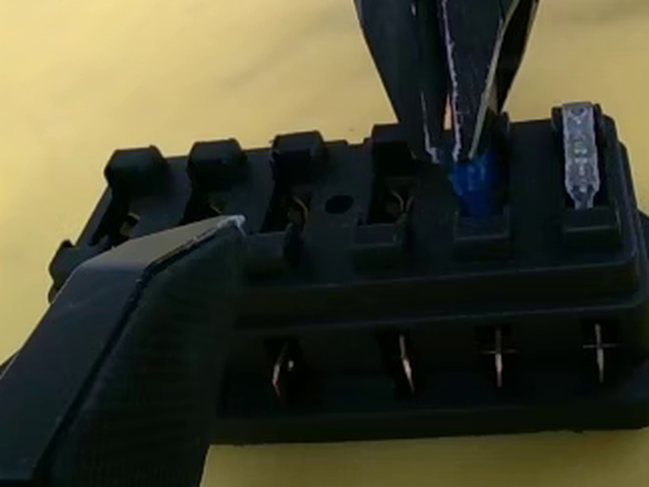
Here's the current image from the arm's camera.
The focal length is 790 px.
Measured in 3D, the distance from point [574, 464] to the fuse box at [382, 282] is 3.9 cm.
The actual distance between the grey fuse at [578, 154] and the blue fuse at [476, 188] is close to 1.5 cm.
The blue fuse at [476, 188] lies at roughly 10.8 cm from the camera.
